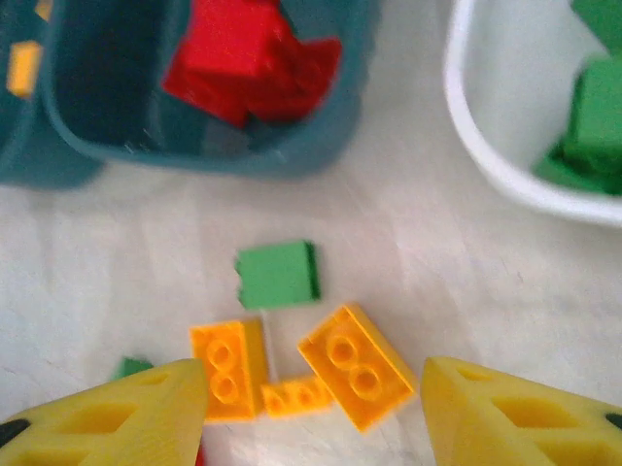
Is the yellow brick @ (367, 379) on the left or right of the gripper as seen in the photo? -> Right
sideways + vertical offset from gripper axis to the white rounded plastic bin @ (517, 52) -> 9.6 cm right, 7.1 cm up
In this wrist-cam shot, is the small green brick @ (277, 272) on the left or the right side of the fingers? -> Left
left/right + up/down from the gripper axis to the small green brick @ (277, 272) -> 1.7 cm left, 3.0 cm down
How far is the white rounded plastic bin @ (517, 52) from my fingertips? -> 17.5 cm
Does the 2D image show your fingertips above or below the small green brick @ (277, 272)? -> Below
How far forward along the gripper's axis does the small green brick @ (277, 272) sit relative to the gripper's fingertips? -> 9.7 cm
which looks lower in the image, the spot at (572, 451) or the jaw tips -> The spot at (572, 451)
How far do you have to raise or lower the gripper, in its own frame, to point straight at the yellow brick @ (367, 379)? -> 6.0 cm down
